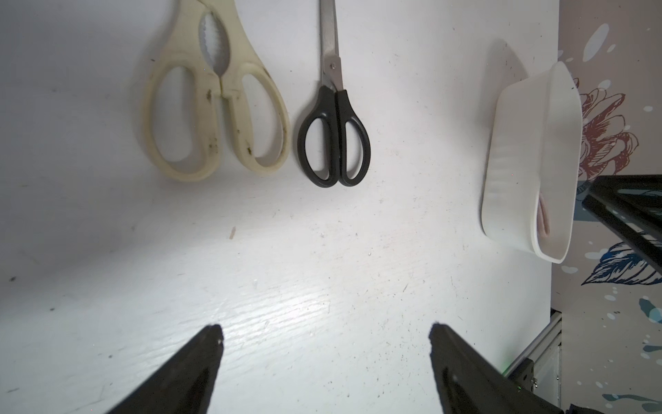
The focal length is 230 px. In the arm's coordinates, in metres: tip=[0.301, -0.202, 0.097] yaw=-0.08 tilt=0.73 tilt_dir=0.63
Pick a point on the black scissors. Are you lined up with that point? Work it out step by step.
Black scissors: pixel (334, 111)
Spot straight below the gripper: (261, 277)
Offset right in the image ≈ 0.055 m
Offset up in the image ≈ 0.116 m
Image right, in the arm's axes = (cos(yaw), sin(yaw)) = (cos(-0.08), sin(-0.08)) = (0.997, -0.080)
Image up, in the arm's axes = (-sin(yaw), cos(yaw)) = (0.080, 0.997)
Move = offset right * image right + offset up * image up = 0.055 * (0.997, -0.080) + 0.116 * (0.080, 0.997) = (0.064, 0.111) m
Goal = tip + move = (0.301, -0.202) + (0.064, 0.111) = (0.365, -0.091) m
Distance to move = sqrt(0.064^2 + 0.111^2) = 0.128 m
Lined up (within 0.02 m)? 0.128 >= 0.02, so no
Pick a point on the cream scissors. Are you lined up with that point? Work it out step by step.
Cream scissors: pixel (180, 53)
Spot straight below the gripper: (261, 277)
Offset right in the image ≈ -0.047 m
Offset up in the image ≈ 0.126 m
Image right, in the arm's axes = (cos(yaw), sin(yaw)) = (cos(-0.08), sin(-0.08)) = (0.997, -0.080)
Image up, in the arm's axes = (-sin(yaw), cos(yaw)) = (0.080, 0.997)
Move = offset right * image right + offset up * image up = -0.047 * (0.997, -0.080) + 0.126 * (0.080, 0.997) = (-0.037, 0.129) m
Goal = tip + move = (0.301, -0.202) + (-0.037, 0.129) = (0.264, -0.073) m
Distance to move = sqrt((-0.037)^2 + 0.129^2) = 0.134 m
Lined up (within 0.02 m)? 0.134 >= 0.02, so no
